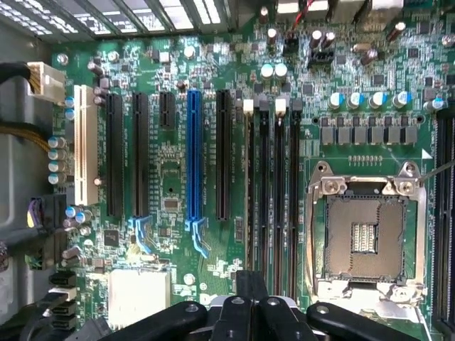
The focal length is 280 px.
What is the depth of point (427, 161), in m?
0.18
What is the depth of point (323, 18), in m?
0.18
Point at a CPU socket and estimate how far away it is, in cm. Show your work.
Pixel: (366, 235)
Edges: (306, 241), (424, 241)
Size in the image = 424 − 306 = 118 px
True size ≈ 7.7 cm
Depth = focal length × true size / size in the image = 280 × 7.7 / 118 = 18.3 cm
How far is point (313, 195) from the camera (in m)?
0.19
